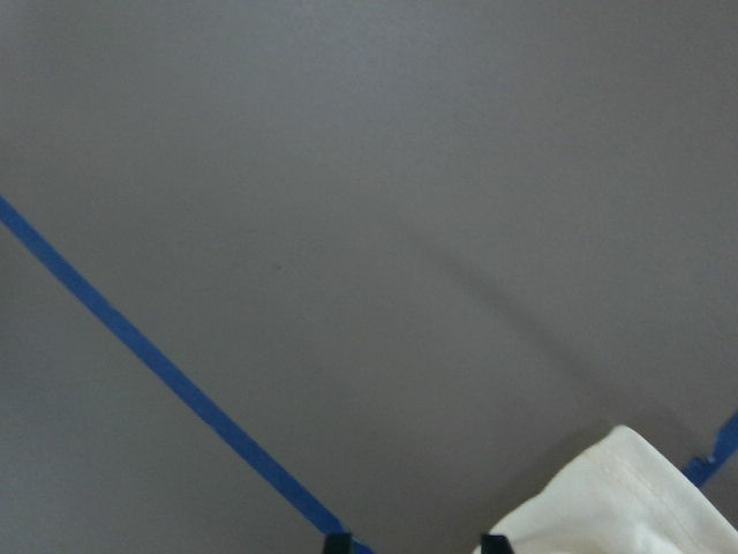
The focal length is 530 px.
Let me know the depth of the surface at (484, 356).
about 0.227 meters

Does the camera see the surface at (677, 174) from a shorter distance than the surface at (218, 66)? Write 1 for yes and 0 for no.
1

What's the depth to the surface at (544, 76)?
about 0.225 meters

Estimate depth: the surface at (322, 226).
about 0.244 meters

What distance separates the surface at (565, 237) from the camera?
about 0.221 meters

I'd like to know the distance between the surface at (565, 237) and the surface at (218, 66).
about 0.179 meters

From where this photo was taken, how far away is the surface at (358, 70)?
about 0.243 meters

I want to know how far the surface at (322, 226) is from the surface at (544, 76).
about 0.115 meters

